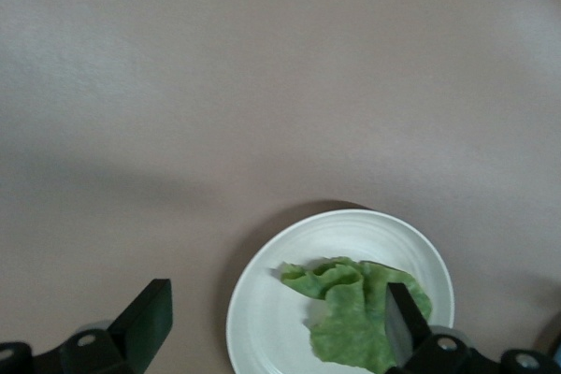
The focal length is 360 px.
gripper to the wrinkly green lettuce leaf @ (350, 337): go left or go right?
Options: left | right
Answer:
right
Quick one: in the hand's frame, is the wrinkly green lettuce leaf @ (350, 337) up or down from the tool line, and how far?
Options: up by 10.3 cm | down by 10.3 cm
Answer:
down by 10.3 cm
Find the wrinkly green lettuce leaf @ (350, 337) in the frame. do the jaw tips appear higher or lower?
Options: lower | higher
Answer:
higher
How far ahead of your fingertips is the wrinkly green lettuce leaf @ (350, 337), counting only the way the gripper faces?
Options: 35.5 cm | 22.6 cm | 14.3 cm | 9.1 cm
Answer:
14.3 cm
